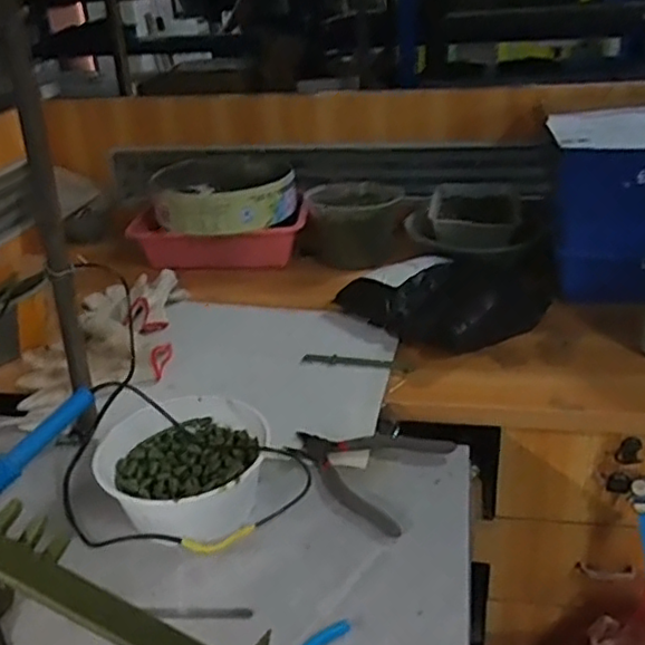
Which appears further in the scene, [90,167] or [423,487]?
[90,167]

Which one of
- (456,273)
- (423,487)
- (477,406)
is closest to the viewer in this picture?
(423,487)

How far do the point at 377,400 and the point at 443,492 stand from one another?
0.559 ft

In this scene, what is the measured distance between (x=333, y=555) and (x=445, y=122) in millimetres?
891

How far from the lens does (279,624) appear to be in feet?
1.87

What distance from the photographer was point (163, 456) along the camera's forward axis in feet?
2.35

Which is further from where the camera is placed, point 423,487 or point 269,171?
point 269,171

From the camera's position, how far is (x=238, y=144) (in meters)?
1.33

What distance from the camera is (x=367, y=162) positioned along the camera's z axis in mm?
1423

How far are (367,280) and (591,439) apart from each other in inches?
14.90

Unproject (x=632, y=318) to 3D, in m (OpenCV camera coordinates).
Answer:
(0.429, -0.005, 0.951)

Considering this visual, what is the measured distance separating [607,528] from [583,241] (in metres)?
0.40

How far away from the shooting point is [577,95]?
1092 mm

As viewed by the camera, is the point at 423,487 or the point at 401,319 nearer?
the point at 423,487

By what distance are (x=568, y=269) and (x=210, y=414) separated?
598 mm

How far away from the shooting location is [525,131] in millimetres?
1201

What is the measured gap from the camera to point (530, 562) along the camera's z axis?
3.048ft

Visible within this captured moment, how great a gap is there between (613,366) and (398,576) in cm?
42.2

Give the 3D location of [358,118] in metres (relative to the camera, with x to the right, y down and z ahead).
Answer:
(0.071, -0.399, 1.346)

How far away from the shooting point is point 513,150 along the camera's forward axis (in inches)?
49.01

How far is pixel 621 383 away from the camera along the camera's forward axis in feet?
2.70

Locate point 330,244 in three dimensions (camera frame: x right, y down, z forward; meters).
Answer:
(0.015, -0.137, 1.216)

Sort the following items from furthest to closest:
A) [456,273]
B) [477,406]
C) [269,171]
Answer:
[269,171]
[456,273]
[477,406]
